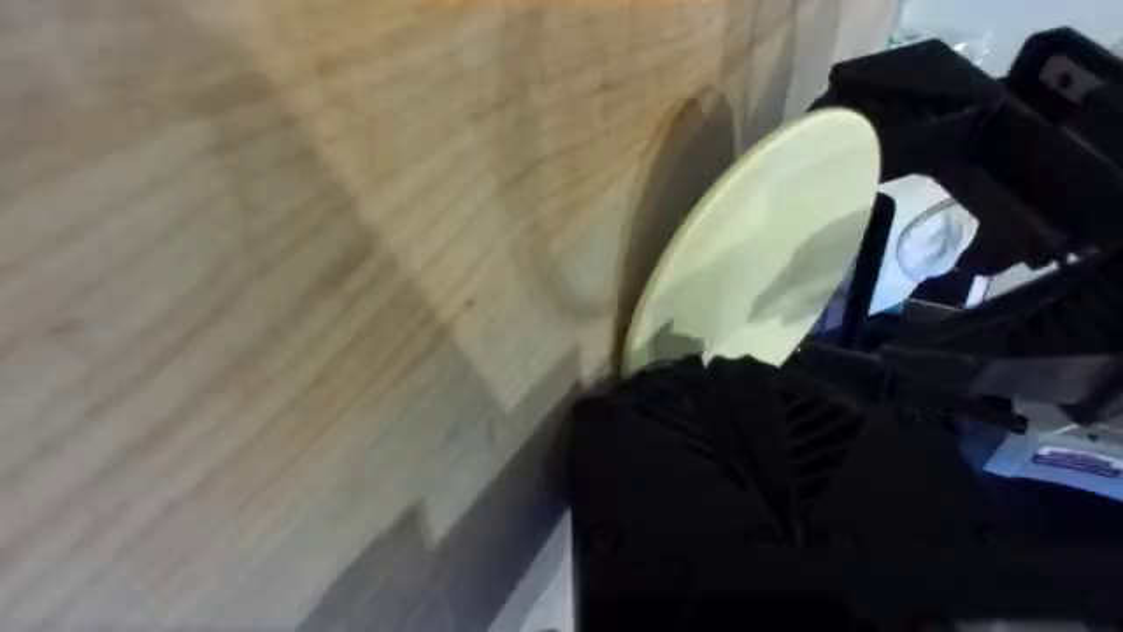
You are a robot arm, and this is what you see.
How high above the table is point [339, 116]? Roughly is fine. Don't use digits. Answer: zero millimetres
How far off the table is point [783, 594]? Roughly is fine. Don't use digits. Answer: fifty-eight millimetres
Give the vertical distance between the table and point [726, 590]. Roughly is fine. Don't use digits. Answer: fifty-two millimetres
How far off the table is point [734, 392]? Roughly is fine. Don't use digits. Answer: thirty-seven millimetres
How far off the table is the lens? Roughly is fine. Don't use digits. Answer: fifty-nine millimetres
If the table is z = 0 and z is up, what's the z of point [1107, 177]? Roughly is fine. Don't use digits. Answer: one hundred twenty-one millimetres
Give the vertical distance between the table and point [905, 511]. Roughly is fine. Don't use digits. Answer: seventy-three millimetres
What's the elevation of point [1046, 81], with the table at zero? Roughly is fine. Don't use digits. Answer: ninety-eight millimetres
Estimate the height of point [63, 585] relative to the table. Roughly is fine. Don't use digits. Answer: zero millimetres
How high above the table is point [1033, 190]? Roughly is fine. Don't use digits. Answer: one hundred three millimetres
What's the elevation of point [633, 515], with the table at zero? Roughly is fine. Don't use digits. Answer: thirty-three millimetres
